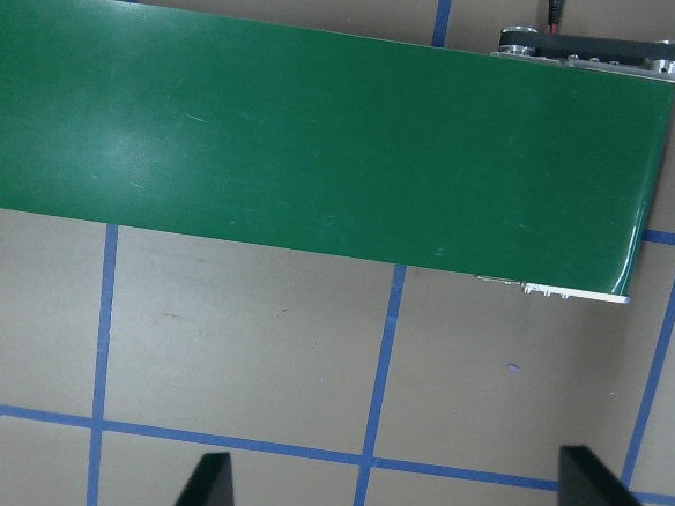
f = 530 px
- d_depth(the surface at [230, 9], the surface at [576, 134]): 6 cm.
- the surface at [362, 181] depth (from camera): 37 cm.
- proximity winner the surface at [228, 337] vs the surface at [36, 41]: The surface at [36, 41].
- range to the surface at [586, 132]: 36 cm.
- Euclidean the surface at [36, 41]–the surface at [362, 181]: 24 cm.
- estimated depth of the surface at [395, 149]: 37 cm.
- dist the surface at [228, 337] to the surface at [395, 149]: 22 cm.
